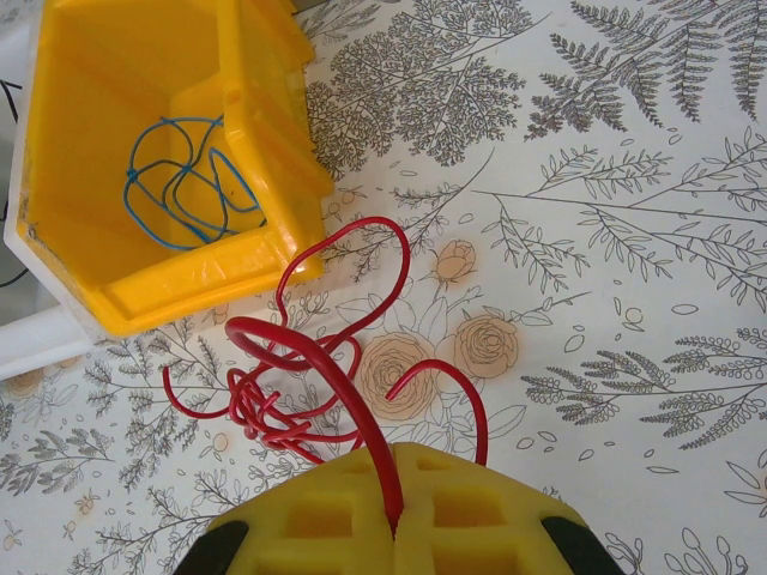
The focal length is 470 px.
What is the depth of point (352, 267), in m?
0.225
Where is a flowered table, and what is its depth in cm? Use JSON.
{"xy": [624, 240], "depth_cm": 18.0}
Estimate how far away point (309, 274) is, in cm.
20.0
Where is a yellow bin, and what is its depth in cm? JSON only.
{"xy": [259, 108], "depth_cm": 17.8}
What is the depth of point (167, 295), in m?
0.216
